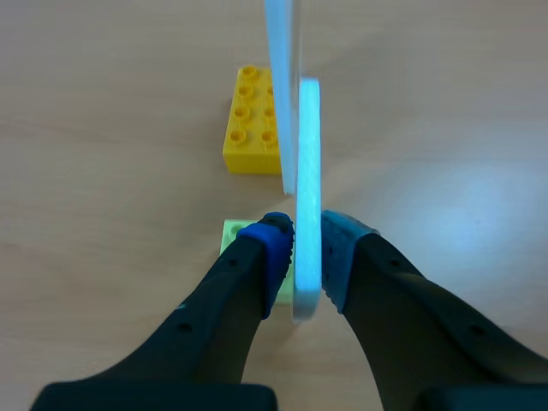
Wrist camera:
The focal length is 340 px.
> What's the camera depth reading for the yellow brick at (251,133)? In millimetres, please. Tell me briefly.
Roughly 169 mm.
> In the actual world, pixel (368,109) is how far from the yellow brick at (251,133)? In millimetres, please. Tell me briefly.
They're about 73 mm apart.
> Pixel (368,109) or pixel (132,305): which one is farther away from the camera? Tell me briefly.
Pixel (368,109) is more distant.
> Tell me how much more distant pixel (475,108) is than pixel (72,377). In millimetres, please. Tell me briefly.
It's 47 mm farther away.
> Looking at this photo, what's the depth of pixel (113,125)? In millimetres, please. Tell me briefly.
Around 200 mm.
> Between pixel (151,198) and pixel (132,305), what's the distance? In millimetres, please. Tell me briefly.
Looks like 55 mm.
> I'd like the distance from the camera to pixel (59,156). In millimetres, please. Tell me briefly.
Around 193 mm.
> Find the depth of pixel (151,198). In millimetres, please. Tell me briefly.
Around 177 mm.
